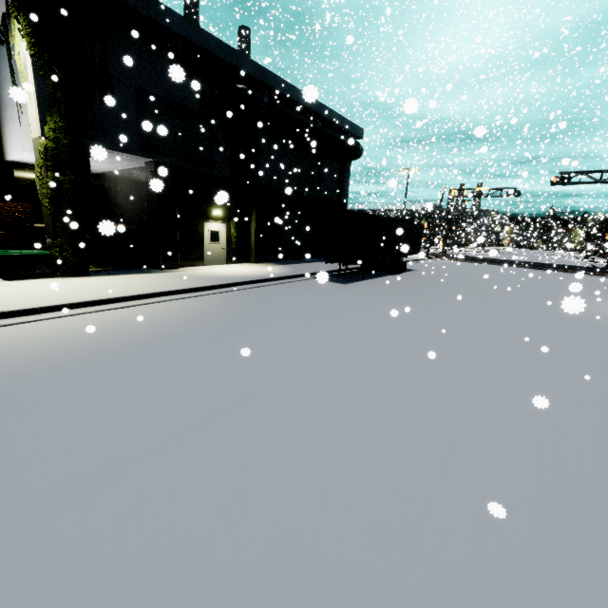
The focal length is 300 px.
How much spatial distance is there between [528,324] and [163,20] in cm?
1781

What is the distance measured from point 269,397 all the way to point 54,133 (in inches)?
492

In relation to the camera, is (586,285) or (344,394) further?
(586,285)

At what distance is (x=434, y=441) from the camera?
4.02 metres

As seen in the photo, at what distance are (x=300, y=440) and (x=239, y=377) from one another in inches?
75.1

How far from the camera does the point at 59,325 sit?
7.40m

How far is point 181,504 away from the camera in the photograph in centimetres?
289

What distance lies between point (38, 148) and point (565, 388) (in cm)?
1632

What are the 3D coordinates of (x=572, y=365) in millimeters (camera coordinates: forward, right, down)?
(6855, 6052, 1382)

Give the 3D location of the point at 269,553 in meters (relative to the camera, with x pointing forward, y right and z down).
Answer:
(2.52, -0.29, 2.07)

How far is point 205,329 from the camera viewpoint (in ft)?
25.4

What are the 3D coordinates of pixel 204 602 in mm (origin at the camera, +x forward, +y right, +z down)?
(2158, -705, 2121)

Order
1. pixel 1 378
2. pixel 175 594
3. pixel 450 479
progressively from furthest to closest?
pixel 1 378, pixel 450 479, pixel 175 594

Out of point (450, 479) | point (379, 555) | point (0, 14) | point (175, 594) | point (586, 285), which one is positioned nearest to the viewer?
point (175, 594)

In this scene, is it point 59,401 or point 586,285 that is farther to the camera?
point 586,285

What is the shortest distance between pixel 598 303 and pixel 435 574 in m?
17.8

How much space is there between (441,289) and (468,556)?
14658 millimetres

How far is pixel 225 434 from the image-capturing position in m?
3.89

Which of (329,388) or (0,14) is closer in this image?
(329,388)

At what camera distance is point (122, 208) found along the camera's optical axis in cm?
1733

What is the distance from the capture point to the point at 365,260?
1700 cm

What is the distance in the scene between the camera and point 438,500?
10.2 ft

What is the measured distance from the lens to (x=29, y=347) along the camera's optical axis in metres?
6.11
